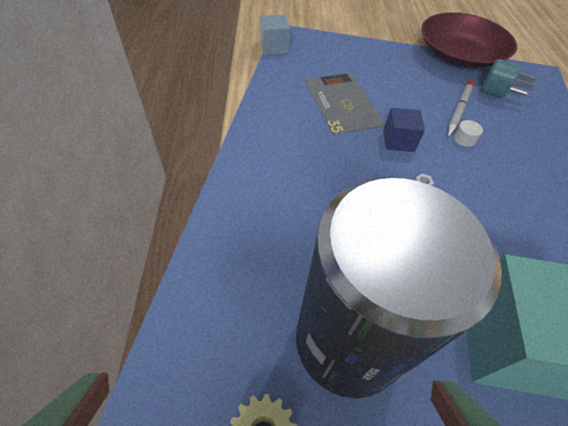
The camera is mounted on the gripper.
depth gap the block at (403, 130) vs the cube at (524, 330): 12.9 cm
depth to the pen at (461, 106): 35.9 cm
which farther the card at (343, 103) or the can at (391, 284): the card
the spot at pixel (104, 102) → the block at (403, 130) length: 75.3 cm
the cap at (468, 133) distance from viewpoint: 32.8 cm
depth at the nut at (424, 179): 30.7 cm
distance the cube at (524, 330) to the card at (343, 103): 25.5 cm
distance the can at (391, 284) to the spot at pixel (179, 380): 15.2 cm
